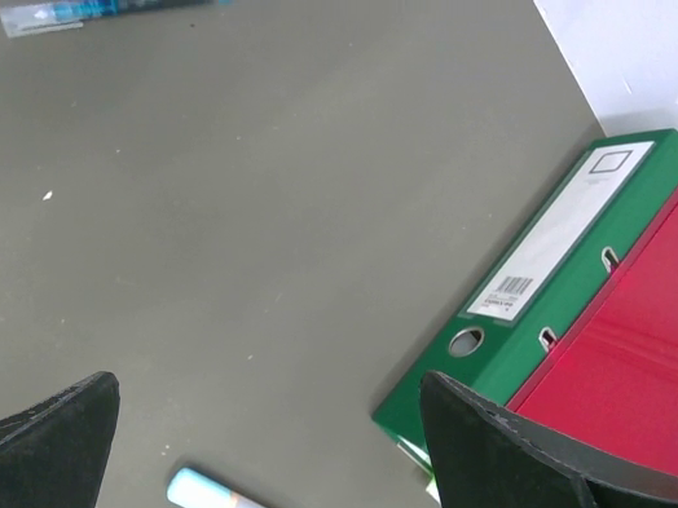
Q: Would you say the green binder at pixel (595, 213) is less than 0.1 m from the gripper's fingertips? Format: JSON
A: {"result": false}
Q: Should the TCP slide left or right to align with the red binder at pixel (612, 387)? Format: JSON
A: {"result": "right"}
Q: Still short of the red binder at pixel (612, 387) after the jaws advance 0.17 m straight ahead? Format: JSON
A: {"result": false}
